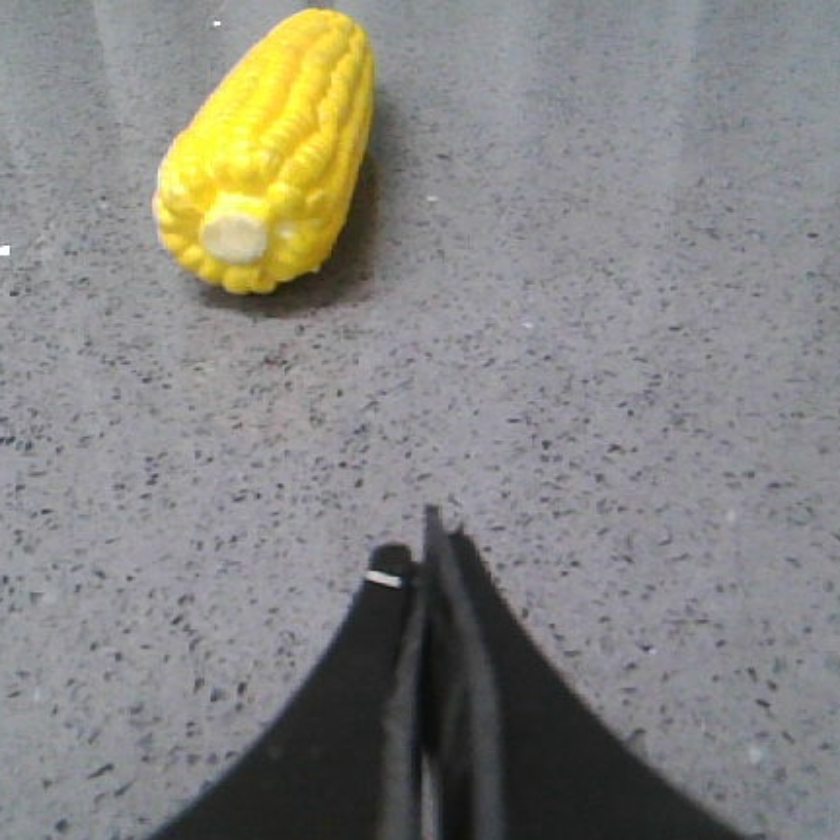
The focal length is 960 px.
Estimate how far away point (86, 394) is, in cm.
23.1
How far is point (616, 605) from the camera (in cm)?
17.7
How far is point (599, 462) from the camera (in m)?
0.210
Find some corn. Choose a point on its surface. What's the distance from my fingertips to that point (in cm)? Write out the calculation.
Where the fingertips would meet: at (435, 615), depth: about 11.7 cm
Corn: at (273, 147), depth: about 23.9 cm
Forward = object depth - fingertip depth = 23.9 - 11.7 = 12.2 cm
Right of the fingertips: about -3.7 cm
Down from the fingertips: about -8.3 cm
Straight-line distance = sqrt(forward^2 + right^2 + down^2) = sqrt(12.2^2 + (-3.7)^2 + (-8.3)^2) = 15.2 cm
